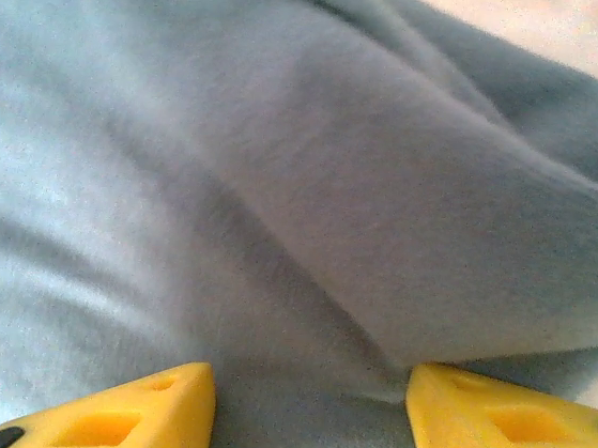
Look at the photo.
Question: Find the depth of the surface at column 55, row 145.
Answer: 105 mm

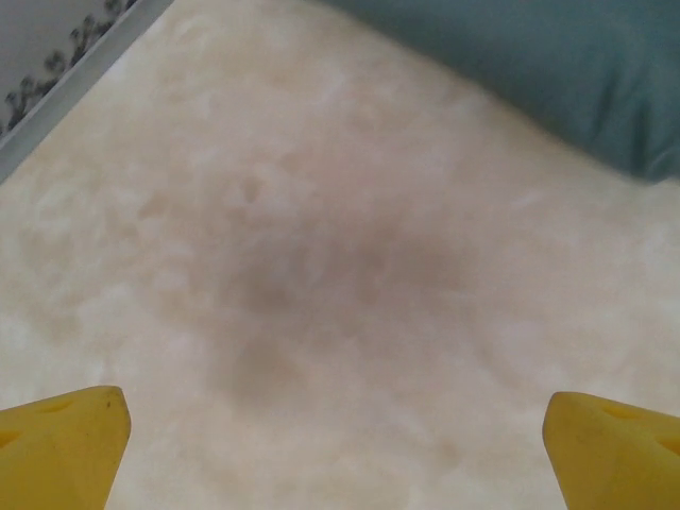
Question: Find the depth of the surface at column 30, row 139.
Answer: 219 mm

